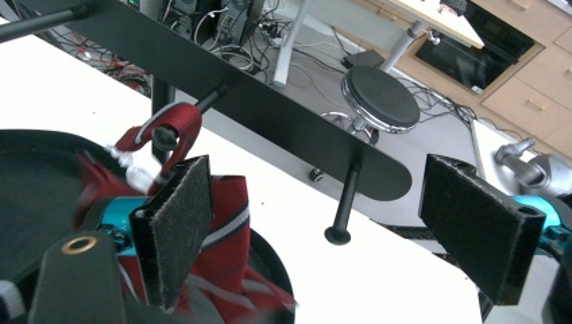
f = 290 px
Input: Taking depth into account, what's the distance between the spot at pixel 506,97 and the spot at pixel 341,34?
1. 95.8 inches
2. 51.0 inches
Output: 2. 51.0 inches
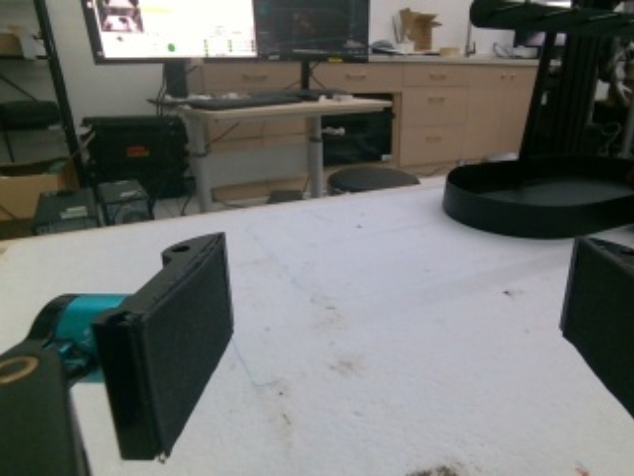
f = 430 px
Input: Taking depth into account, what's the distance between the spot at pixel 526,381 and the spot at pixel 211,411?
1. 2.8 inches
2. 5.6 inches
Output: 2. 5.6 inches
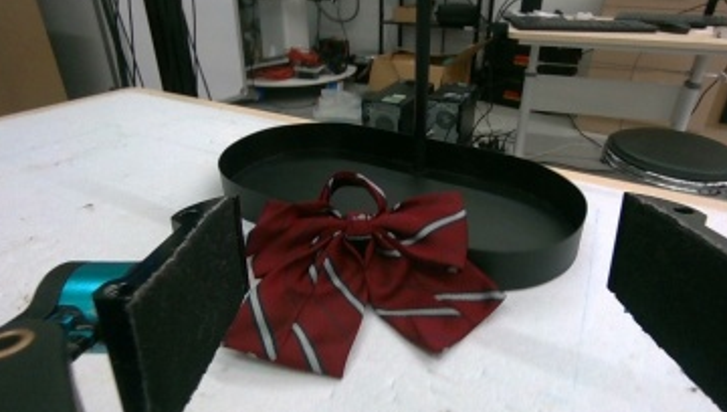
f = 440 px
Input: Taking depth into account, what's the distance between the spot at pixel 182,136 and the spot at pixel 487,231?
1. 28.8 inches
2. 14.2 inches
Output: 2. 14.2 inches
